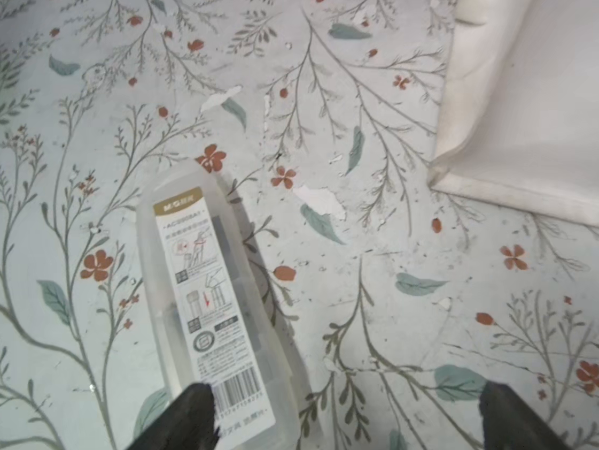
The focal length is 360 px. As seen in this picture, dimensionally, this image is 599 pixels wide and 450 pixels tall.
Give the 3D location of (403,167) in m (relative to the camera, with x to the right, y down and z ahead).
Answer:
(0.063, -0.032, 0.206)

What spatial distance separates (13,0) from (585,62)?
40.0cm

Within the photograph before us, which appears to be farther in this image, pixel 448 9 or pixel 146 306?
pixel 448 9

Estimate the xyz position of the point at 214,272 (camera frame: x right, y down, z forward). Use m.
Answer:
(-0.038, 0.020, 0.172)

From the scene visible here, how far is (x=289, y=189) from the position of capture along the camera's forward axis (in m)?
0.209

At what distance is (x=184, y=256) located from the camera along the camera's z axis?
17.7 centimetres

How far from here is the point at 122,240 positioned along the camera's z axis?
0.681ft

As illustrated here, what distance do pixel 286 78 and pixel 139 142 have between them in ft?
0.330

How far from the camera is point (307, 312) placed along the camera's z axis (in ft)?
0.587

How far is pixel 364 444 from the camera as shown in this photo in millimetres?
153

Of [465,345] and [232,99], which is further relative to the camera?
[232,99]

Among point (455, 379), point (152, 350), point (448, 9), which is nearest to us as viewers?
point (455, 379)

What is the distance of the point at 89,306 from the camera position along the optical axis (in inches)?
7.65

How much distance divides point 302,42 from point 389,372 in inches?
8.42

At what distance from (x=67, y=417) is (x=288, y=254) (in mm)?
114

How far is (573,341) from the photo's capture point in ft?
0.513

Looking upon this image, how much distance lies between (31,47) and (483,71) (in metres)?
0.310

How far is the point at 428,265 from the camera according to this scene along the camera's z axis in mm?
180

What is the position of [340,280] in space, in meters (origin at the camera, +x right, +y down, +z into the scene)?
(0.022, 0.026, 0.183)

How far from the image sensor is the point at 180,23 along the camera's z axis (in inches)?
11.00

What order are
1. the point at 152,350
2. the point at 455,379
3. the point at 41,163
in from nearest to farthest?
the point at 455,379
the point at 152,350
the point at 41,163

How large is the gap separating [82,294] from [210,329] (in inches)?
3.10

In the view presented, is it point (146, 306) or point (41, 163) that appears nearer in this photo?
point (146, 306)
